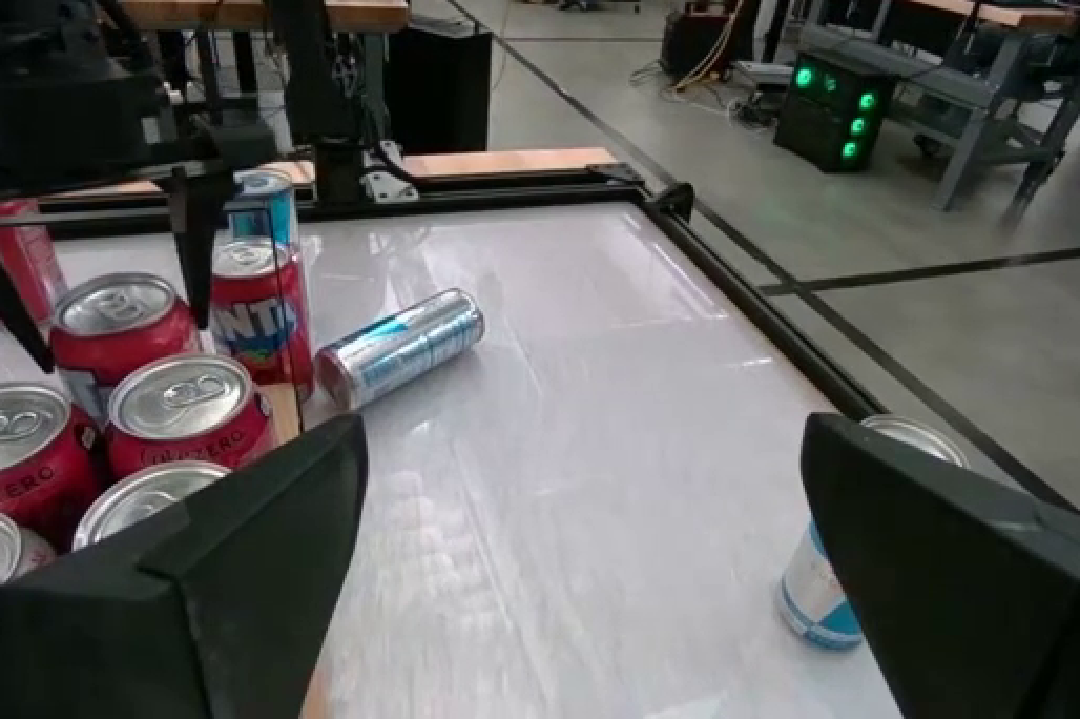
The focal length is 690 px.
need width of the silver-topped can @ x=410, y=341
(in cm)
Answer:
Maybe 5.1 cm.
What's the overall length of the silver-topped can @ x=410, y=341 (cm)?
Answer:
13.8 cm end to end.
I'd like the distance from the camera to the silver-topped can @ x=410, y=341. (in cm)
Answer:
Roughly 52.1 cm from the viewpoint.
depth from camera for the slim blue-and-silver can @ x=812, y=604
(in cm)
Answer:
Somewhere near 37.8 cm.
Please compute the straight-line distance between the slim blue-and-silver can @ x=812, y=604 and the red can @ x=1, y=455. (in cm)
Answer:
I get 38.9 cm.
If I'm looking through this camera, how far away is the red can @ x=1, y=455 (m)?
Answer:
Approximately 0.246 m.
